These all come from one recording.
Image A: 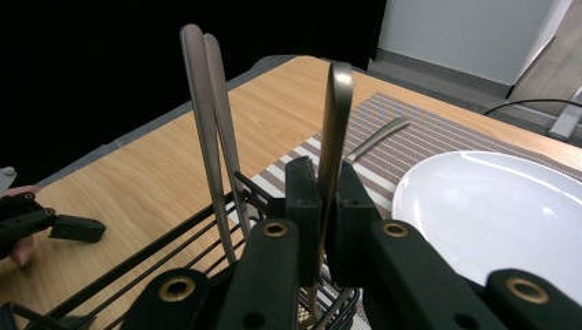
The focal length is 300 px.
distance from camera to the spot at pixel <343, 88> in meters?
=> Around 0.067 m
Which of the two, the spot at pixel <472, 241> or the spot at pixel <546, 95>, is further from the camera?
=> The spot at pixel <546, 95>
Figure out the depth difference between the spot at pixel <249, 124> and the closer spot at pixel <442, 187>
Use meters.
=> Around 0.114 m
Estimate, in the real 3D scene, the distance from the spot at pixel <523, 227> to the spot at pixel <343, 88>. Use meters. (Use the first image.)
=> Around 0.295 m
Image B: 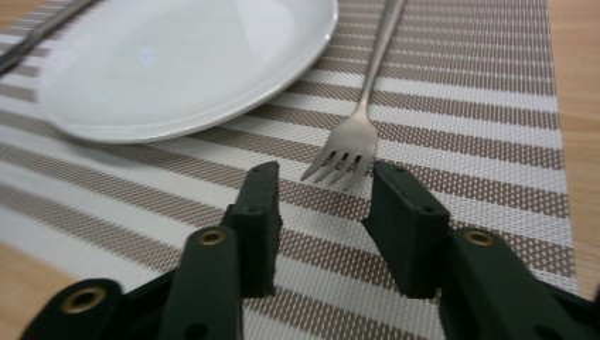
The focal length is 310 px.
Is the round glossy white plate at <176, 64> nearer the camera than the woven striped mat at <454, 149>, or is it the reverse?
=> The woven striped mat
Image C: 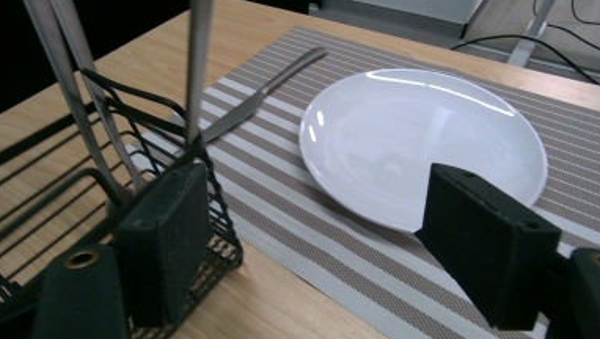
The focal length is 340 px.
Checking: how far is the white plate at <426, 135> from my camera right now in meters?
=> Around 0.319 m
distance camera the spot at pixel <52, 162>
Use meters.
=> Around 0.320 m
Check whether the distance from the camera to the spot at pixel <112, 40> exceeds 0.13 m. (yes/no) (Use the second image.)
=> Yes
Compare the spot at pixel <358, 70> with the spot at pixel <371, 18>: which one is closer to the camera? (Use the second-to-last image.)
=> The spot at pixel <358, 70>
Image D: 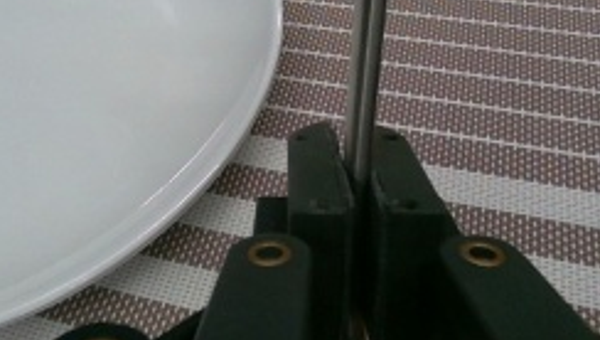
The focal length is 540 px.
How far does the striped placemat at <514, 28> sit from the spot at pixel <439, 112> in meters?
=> Around 0.047 m
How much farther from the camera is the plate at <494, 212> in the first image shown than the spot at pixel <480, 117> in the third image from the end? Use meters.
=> 0.136 m
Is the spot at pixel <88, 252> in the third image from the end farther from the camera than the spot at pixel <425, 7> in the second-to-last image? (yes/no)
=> No
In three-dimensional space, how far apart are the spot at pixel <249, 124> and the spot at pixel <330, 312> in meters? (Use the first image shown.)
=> Around 0.346 m
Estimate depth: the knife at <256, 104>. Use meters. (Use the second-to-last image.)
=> Around 0.358 m
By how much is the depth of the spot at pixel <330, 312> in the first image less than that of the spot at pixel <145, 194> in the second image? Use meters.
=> 0.054 m
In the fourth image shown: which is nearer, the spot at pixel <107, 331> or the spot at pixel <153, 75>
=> The spot at pixel <107, 331>
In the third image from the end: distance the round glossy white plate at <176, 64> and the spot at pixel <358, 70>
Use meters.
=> Around 0.122 m
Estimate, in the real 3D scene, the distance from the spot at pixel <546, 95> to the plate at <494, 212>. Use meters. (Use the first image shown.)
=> Around 1.674 m
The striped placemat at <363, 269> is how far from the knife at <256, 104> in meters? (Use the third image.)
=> Around 0.203 m
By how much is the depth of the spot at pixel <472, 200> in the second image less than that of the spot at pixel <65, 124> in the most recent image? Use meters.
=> 0.049 m
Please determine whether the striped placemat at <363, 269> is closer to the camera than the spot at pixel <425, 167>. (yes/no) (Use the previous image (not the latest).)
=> Yes
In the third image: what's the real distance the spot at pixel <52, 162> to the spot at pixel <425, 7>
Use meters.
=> Around 1.734 m
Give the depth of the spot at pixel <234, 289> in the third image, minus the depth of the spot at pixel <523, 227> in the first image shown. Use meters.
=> -0.036 m
